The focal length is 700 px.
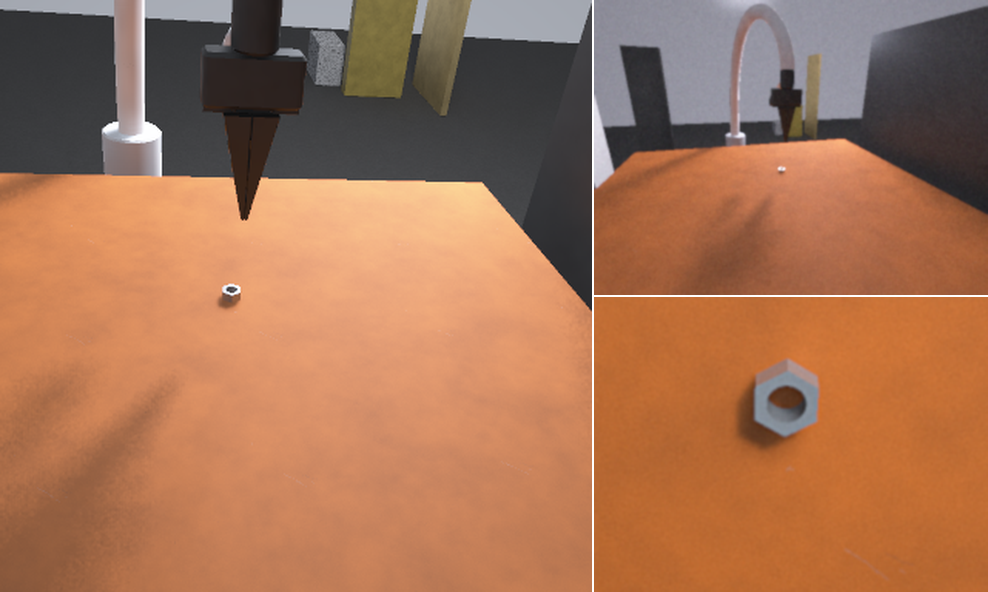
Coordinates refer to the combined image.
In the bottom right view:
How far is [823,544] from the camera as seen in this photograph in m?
0.254

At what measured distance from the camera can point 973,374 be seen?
0.224m

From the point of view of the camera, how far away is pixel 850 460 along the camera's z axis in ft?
0.781

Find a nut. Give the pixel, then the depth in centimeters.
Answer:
(793, 414), 22.4 centimeters

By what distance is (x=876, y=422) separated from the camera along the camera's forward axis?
0.760 feet

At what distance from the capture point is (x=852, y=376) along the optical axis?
0.734 feet

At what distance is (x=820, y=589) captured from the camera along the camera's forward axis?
0.264 m

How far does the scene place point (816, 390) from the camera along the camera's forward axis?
215mm

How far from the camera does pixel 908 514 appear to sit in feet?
0.816
